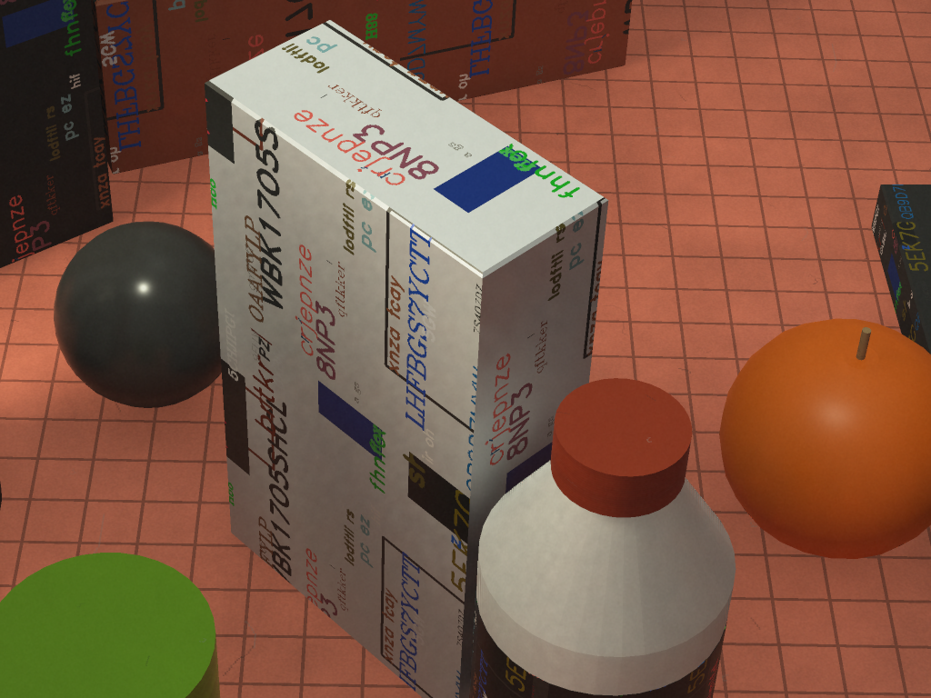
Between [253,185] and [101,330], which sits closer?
[253,185]

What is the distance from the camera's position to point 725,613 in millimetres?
482

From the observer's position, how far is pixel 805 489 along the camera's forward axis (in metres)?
0.579

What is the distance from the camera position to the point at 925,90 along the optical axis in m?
0.788

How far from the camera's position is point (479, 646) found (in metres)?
0.496

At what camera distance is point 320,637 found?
1.931 feet

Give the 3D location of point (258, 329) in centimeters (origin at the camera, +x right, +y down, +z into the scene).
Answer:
(-5.3, -0.5, 54.3)

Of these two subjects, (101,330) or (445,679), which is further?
(101,330)

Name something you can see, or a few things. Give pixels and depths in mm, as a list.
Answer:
- ball (141, 314): 612 mm

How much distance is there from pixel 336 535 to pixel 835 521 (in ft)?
0.452

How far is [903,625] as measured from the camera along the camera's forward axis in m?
0.599

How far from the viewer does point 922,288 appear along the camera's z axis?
0.675 m

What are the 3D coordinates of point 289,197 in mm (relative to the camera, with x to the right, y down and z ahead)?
(-42, -36, 500)

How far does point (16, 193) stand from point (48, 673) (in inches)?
9.12

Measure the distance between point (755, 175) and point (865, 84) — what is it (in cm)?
7.4

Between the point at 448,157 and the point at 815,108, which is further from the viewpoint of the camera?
the point at 815,108

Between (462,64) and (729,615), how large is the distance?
25.3 centimetres

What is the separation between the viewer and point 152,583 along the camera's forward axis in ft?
1.685
